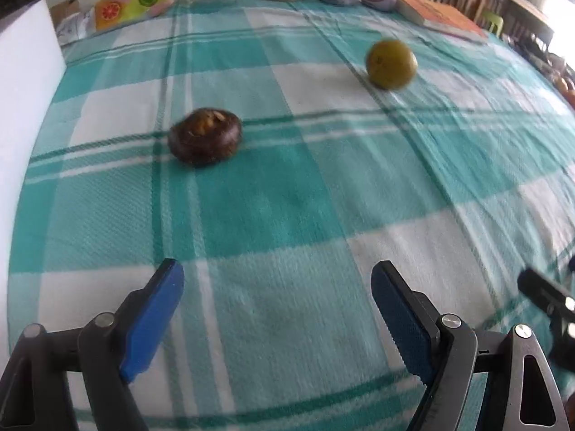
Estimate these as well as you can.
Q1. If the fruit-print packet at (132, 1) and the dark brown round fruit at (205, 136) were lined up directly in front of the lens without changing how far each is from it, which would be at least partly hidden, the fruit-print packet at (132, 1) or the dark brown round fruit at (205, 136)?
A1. the fruit-print packet

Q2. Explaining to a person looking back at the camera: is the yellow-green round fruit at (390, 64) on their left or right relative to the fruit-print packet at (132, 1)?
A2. left

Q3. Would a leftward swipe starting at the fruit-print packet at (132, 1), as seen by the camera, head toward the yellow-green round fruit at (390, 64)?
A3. no

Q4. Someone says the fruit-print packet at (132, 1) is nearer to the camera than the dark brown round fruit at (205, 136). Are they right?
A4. no

